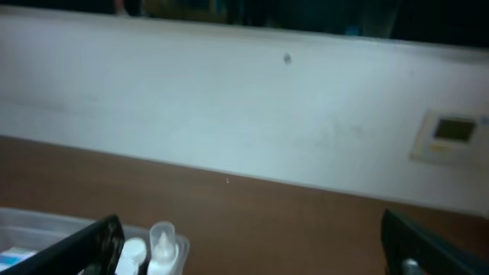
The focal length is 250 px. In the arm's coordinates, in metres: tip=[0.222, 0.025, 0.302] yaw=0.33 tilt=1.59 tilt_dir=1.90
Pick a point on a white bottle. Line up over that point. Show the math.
White bottle: at (162, 232)
Where the gripper would land: below the picture
Gap right in the picture ≈ -0.087 m
Gap up in the picture ≈ 0.161 m
Picture right, in the arm's axes = (cos(yaw), sin(yaw)) = (cos(0.33), sin(0.33)) = (0.946, 0.324)
Picture up, in the arm's axes = (-sin(yaw), cos(yaw)) = (-0.324, 0.946)
Move = gap right · picture right + gap up · picture up = -0.087 · (0.946, 0.324) + 0.161 · (-0.324, 0.946) = (-0.134, 0.124) m
New position = tip + move = (0.222, 0.025) + (-0.134, 0.124) = (0.088, 0.149) m
Length of the move = √((-0.134)² + 0.124²) = 0.183 m
Already lined up (within 0.02 m)? 0.183 ≥ 0.02, so no
